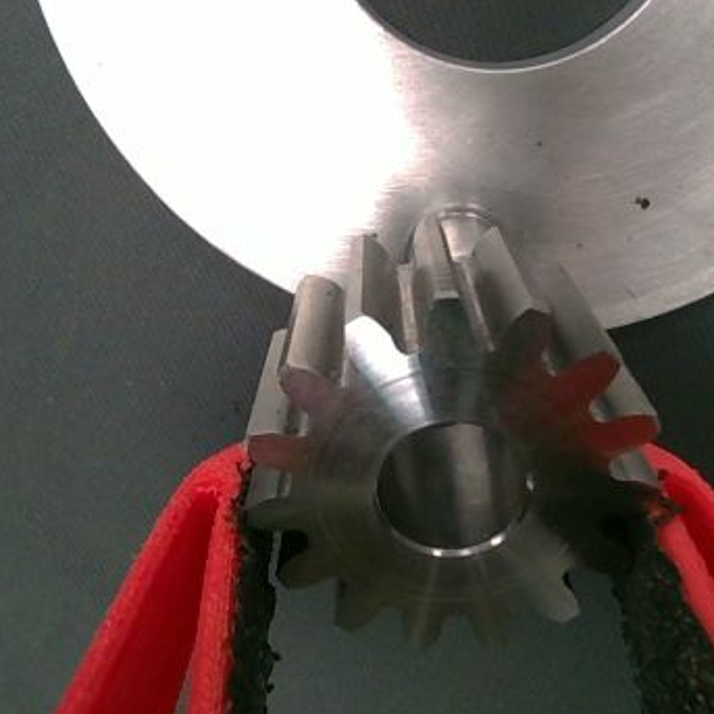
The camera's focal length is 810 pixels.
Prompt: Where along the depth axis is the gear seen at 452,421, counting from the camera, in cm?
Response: 7.6

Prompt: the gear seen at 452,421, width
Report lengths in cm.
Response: 4.1

